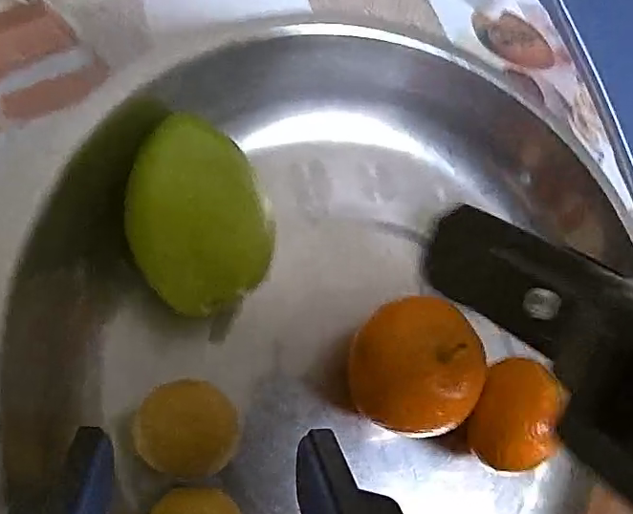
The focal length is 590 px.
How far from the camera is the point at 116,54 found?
0.18m

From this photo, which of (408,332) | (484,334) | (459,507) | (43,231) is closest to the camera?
(43,231)

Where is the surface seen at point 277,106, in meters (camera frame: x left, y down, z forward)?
(0.011, -0.048, 0.184)

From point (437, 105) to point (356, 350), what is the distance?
0.10 meters

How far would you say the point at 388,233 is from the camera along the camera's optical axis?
0.651 feet

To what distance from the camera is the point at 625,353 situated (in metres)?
0.06

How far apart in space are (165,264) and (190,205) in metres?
0.02

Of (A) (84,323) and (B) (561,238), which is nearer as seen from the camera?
(A) (84,323)

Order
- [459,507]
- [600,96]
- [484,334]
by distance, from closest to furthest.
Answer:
[459,507] → [484,334] → [600,96]

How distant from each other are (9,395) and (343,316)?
103 millimetres

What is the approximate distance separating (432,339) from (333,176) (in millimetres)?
69

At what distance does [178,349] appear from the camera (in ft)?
0.52

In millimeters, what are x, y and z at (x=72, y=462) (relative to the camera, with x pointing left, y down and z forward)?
(42, 37, 93)

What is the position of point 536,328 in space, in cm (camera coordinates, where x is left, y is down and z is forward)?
(-3.7, 1.1, 9.3)

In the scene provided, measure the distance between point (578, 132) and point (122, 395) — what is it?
234 mm

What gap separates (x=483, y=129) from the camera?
0.690 ft

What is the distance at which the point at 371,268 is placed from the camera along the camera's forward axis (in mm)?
192

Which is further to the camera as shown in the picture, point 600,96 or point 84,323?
point 600,96

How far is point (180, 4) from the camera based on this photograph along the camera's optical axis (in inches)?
7.84

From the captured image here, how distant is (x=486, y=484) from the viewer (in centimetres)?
18.5

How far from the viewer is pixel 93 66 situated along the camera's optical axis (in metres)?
0.18

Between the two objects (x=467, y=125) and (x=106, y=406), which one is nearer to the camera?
(x=106, y=406)
